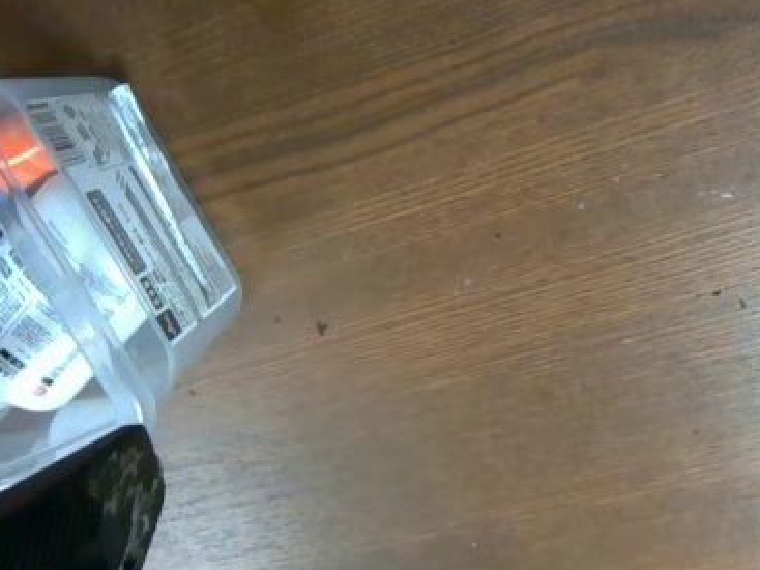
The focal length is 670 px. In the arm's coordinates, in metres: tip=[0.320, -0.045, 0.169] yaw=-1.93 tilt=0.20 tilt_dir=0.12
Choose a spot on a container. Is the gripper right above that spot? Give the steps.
Container: at (189, 303)
Spot straight below the gripper: (525, 193)
Gap right in the image ≈ -0.121 m
Gap up in the image ≈ -0.035 m
Image right, in the arm's axes = (cos(yaw), sin(yaw)) = (cos(-1.93), sin(-1.93)) = (-0.352, -0.936)
Image up, in the arm's axes = (-sin(yaw), cos(yaw)) = (0.936, -0.352)
Move = gap right · image right + gap up · image up = -0.121 · (-0.352, -0.936) + (-0.035) · (0.936, -0.352) = (0.010, 0.126) m
Target = tip + move = (0.320, -0.045) + (0.010, 0.126) = (0.330, 0.081) m
Length of the move = √(0.010² + 0.126²) = 0.126 m
Lined up (within 0.02 m)? 0.126 ≥ 0.02, so no
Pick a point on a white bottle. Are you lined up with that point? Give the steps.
White bottle: at (11, 345)
Spot straight below the gripper: (525, 193)
Gap right in the image ≈ -0.204 m
Gap up in the image ≈ -0.060 m
Image right, in the arm's axes = (cos(yaw), sin(yaw)) = (cos(-1.93), sin(-1.93)) = (-0.352, -0.936)
Image up, in the arm's axes = (-sin(yaw), cos(yaw)) = (0.936, -0.352)
Move = gap right · image right + gap up · image up = -0.204 · (-0.352, -0.936) + (-0.060) · (0.936, -0.352) = (0.016, 0.212) m
Target = tip + move = (0.320, -0.045) + (0.016, 0.212) = (0.336, 0.167) m
Length of the move = √(0.016² + 0.212²) = 0.213 m
Lined up (within 0.02 m)? 0.213 ≥ 0.02, so no
